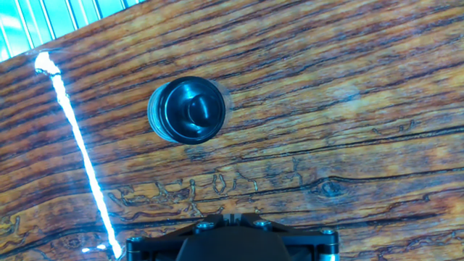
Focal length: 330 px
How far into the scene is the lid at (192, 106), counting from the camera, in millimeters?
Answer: Looks like 268 mm.
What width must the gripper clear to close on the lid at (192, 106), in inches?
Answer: 2.4 in, roughly.
